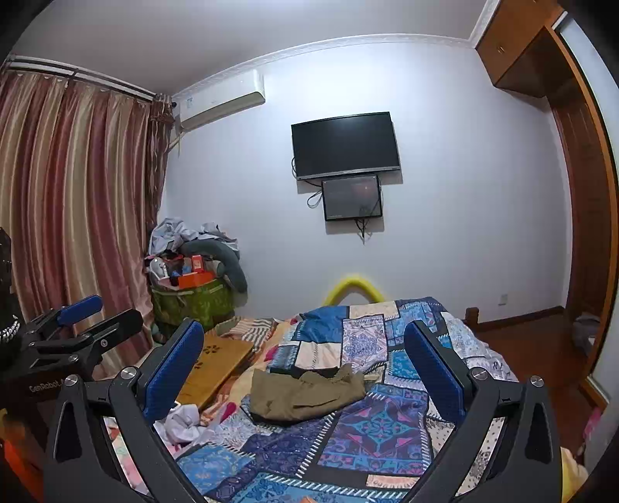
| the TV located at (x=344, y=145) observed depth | 1.54m |
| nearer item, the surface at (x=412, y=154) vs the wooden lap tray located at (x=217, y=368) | the wooden lap tray located at (x=217, y=368) |
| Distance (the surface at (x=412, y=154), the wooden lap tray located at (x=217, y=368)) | 1.74m |
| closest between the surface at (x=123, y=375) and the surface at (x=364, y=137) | the surface at (x=123, y=375) |
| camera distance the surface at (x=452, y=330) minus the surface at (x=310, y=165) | -0.93m |
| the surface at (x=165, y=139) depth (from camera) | 1.91m |
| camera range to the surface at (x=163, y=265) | 1.80m |
